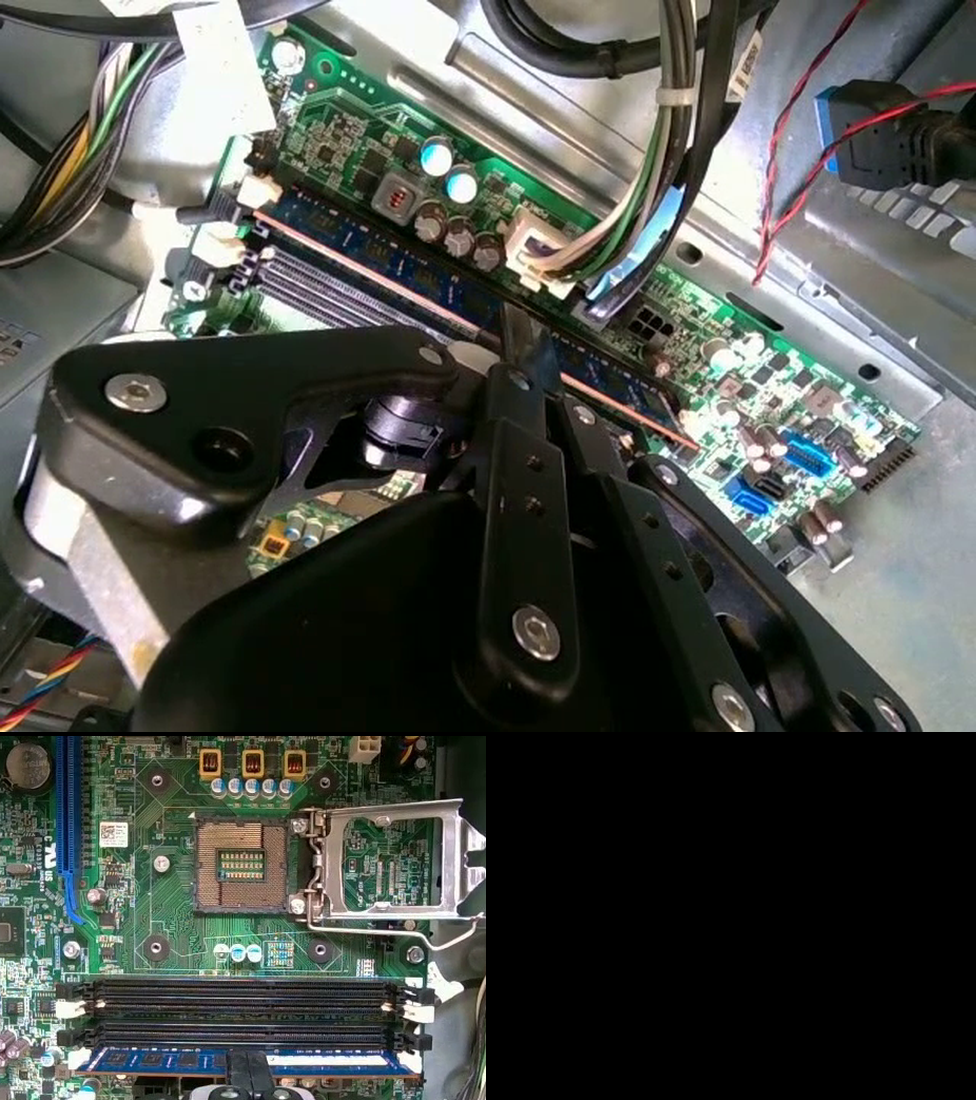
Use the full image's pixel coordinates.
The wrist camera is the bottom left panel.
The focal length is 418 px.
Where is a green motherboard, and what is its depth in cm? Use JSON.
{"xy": [143, 921], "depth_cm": 19.0}
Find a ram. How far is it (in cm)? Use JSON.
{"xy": [153, 1060], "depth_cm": 17.4}
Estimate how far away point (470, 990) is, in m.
0.199
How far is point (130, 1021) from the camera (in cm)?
18.9
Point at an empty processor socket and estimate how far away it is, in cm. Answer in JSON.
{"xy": [244, 866], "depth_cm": 18.8}
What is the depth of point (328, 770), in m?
0.185
